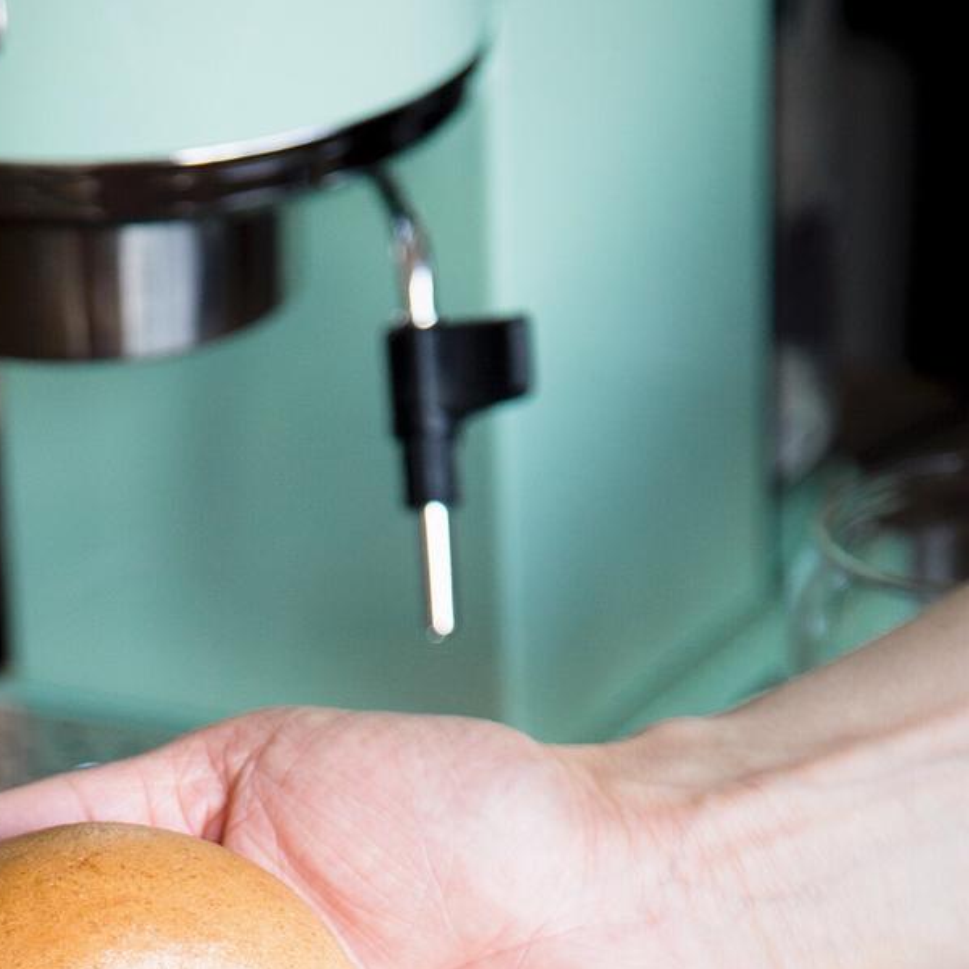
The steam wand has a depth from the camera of 105 centimetres.
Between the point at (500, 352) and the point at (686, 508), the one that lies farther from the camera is the point at (686, 508).
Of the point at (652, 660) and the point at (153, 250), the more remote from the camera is the point at (652, 660).
